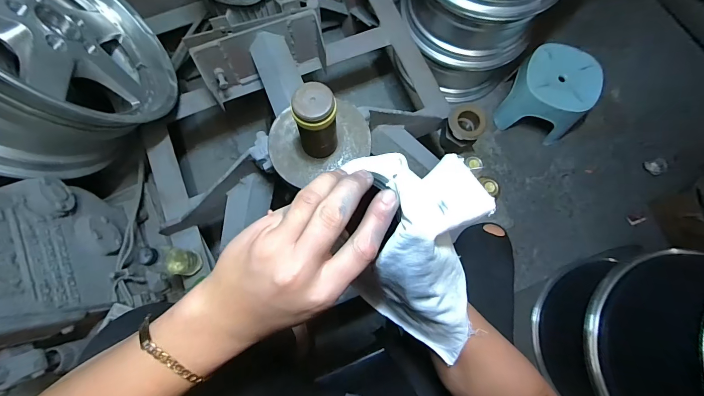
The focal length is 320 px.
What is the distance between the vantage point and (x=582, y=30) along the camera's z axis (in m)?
1.332

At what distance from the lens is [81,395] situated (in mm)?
210

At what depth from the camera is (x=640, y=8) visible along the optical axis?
120.1 centimetres

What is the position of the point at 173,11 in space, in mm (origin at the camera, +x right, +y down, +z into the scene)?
(-464, -486, 844)

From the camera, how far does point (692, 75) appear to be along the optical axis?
44.58 inches

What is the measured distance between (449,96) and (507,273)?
792mm

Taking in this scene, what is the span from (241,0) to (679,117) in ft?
4.876

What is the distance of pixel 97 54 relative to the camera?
672 mm

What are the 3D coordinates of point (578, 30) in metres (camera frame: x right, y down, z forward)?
(0.937, -0.691, 1.341)

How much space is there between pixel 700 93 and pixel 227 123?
5.367 ft

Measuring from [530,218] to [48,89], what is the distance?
1.229 metres

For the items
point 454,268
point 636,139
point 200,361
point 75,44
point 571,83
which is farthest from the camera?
point 636,139

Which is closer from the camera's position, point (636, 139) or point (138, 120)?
point (138, 120)

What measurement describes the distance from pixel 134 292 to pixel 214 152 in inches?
20.89

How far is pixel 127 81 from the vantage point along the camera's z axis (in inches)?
28.59

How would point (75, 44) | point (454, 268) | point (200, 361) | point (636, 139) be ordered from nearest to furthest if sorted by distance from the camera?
point (200, 361)
point (454, 268)
point (75, 44)
point (636, 139)

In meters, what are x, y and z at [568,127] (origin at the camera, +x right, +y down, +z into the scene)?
(0.683, -0.223, 1.022)

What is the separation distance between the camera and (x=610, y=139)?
1.102m

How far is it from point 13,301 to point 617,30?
1.902 m

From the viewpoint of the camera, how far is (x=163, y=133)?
811 millimetres

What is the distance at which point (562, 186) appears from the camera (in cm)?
107.9

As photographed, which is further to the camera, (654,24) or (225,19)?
(654,24)

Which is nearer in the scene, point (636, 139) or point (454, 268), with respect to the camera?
point (454, 268)
